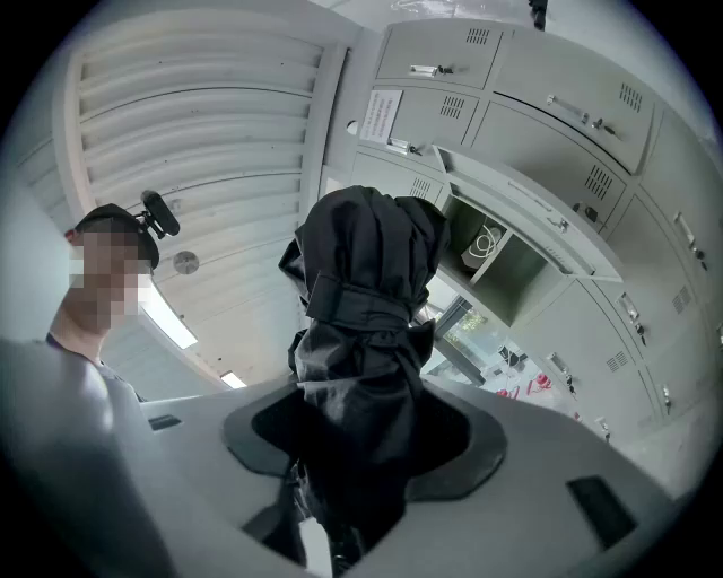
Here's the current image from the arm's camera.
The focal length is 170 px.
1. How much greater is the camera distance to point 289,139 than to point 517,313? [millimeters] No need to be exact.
Approx. 652 mm.
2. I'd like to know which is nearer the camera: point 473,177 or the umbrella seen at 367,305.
The umbrella seen at 367,305.
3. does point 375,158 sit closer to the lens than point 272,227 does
Yes.
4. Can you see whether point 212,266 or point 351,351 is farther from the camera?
Point 212,266.
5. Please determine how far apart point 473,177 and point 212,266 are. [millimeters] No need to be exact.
Approx. 2012 mm.
